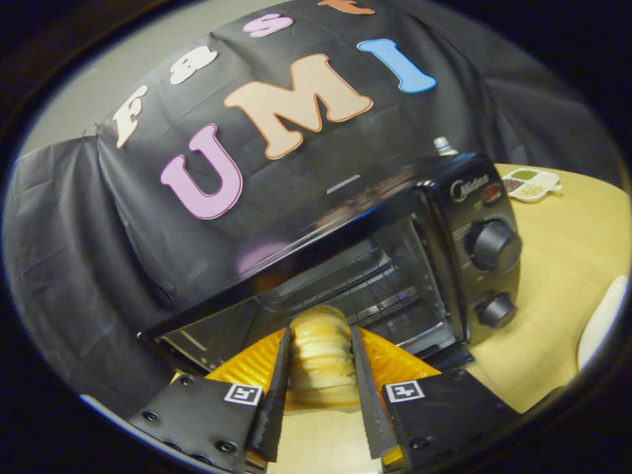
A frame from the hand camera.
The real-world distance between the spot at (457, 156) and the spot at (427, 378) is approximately 14.3 cm.
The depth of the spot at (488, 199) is 9.6 cm.
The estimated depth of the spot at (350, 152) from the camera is 52.1 cm.
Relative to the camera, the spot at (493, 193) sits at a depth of 9.5 cm.
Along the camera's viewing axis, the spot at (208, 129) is 51.7 cm out.
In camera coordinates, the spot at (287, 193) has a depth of 58.2 cm.
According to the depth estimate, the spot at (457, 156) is 10.9 cm from the camera.
